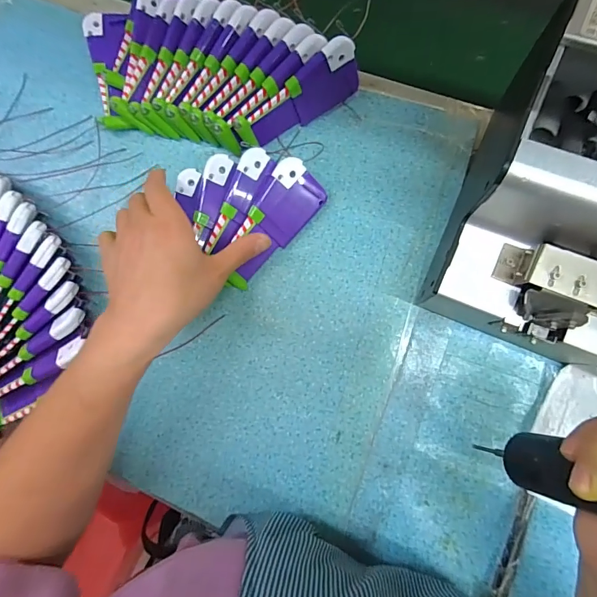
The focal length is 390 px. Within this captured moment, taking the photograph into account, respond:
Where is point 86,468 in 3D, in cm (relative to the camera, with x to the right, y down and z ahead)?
(-14.7, 11.8, 27.0)

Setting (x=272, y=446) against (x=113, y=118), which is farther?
(x=113, y=118)

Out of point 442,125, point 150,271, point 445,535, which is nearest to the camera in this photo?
point 150,271

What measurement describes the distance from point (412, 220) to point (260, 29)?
0.693 feet

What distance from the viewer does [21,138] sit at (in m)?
0.41

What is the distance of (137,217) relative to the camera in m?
0.30

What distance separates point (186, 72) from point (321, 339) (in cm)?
27.2

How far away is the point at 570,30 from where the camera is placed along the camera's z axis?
20.3 centimetres

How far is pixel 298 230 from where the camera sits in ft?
1.17

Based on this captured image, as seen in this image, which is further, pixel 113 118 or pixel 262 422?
pixel 113 118

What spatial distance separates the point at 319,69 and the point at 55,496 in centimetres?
38.0

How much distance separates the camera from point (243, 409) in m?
0.35

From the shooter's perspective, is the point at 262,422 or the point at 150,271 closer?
the point at 150,271

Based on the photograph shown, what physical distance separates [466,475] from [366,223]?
0.23 metres

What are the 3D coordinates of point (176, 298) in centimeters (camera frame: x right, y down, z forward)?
(-8.7, 0.0, 27.9)

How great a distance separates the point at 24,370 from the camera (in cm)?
35.2

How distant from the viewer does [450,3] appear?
0.47m

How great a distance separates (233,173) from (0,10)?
36.9 cm

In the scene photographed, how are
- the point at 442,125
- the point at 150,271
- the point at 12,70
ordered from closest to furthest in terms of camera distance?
the point at 150,271
the point at 442,125
the point at 12,70

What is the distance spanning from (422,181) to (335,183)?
7.8 cm

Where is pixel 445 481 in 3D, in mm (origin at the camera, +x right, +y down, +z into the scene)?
(121, 151, 321)

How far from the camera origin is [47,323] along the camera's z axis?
347mm

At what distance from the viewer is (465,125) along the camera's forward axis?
0.35 metres
